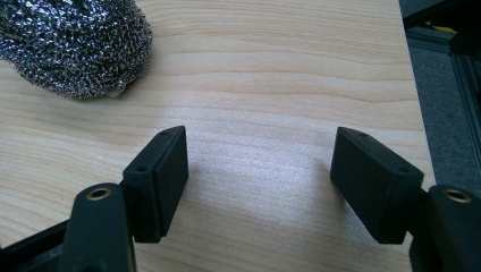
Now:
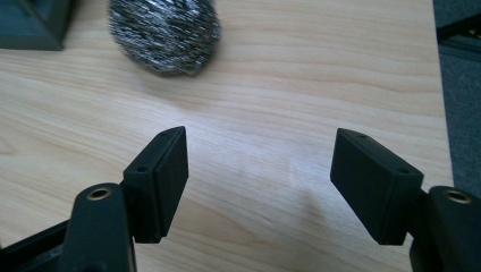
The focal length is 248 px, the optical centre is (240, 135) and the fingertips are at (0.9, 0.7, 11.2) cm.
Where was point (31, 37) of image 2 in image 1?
out of view
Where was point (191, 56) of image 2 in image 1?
[107, 74]
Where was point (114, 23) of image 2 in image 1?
out of view
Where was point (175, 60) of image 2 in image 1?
[86, 81]
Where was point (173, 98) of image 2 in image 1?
[93, 129]
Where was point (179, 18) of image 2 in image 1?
[77, 26]
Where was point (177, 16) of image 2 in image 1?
[73, 23]
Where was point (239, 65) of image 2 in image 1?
[179, 79]
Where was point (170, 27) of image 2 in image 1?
[66, 40]
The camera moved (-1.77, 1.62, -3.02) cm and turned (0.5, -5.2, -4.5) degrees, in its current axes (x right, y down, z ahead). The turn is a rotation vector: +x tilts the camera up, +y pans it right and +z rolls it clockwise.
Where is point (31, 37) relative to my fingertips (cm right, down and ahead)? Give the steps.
Match in image 1: out of view, so can't triangulate
Depth: about 17.1 cm
Right of the camera: about -14.6 cm
Down from the camera: about -6.8 cm
From the fingertips = (right, down, depth) - fingertips = (-14.6, -6.8, 17.1) - (0.9, 0.7, 11.2) = (-15.5, -7.5, 5.9) cm
Would the fingertips close on that exact spot? no
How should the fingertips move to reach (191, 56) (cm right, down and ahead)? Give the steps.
Match in image 1: (107, 74)
Lens distortion: small
Without the rotation = (107, 74) rotated by (-0.5, 5.2, 4.5) degrees = (140, 70)
Disparity in x = 140 - 191 = -51 px
Pixels from centre = 140 - 240 = -100 px
Depth = (focal length * move right - pixels from centre * move ahead) / disparity = (248 * (-1.77) - (-100) * (-3.02)) / (-51) = (-438.96 - 302) / (-51) = -740.96 / (-51) = 14.5 cm
Right of the camera = (x - centre x) * depth / focal length = (191 - 240) * 14.5 / 248 = -2.9 cm
Down from the camera = (y - centre y) * depth / focal length = (56 - 135) * 14.5 / 248 = -4.6 cm
From the fingertips = (right, down, depth) - fingertips = (-2.9, -4.6, 14.5) - (0.9, 0.7, 11.2) = (-3.8, -5.3, 3.3) cm
Would the fingertips close on that exact spot? no
